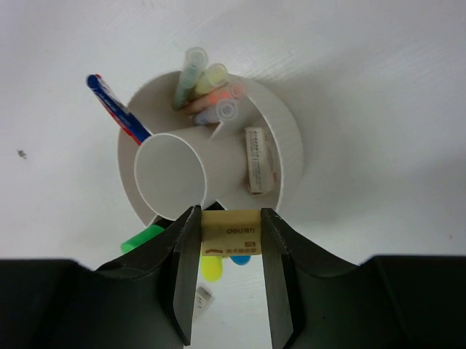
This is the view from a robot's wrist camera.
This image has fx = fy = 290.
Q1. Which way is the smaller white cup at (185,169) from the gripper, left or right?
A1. Confirmed: left.

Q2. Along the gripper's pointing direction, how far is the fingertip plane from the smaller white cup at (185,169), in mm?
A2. 78 mm from the fingertips.

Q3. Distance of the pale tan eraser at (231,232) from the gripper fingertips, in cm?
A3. approx 1.3 cm

